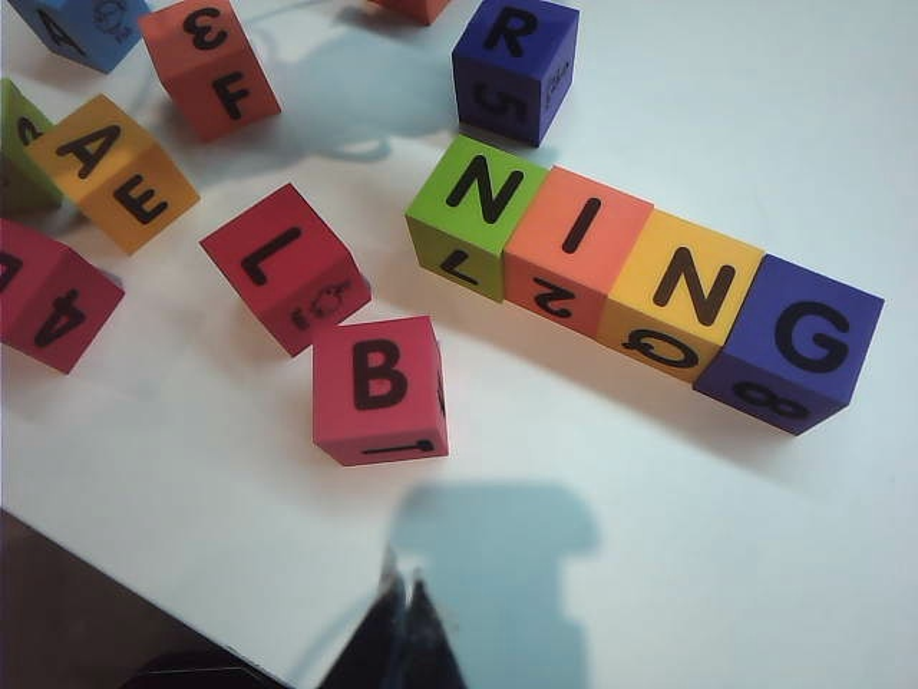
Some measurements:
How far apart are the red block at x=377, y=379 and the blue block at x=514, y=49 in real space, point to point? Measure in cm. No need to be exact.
About 19 cm, straight-line.

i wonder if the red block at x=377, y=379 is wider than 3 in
no

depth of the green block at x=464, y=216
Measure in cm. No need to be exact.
30 cm from the camera.

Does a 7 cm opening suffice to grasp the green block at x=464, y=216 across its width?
yes

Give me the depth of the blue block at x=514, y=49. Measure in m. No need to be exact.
Around 0.33 m.

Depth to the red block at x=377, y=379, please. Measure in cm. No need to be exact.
Somewhere near 27 cm.

